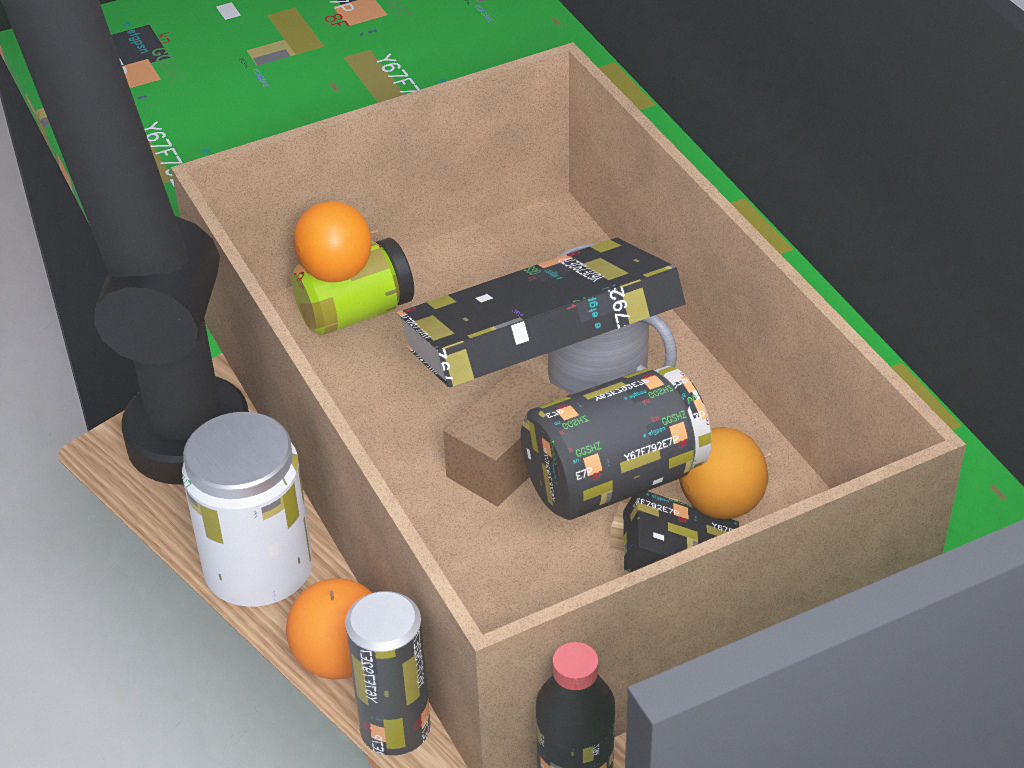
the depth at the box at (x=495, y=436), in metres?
1.51 m
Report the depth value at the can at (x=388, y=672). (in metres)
1.28 m
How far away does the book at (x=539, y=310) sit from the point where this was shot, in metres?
1.41 m
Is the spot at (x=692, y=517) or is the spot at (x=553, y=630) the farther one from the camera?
The spot at (x=692, y=517)
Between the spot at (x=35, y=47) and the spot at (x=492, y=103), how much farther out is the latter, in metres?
0.43 m
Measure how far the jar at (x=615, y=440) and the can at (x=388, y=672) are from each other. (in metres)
0.24 m
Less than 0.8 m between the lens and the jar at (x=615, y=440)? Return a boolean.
False
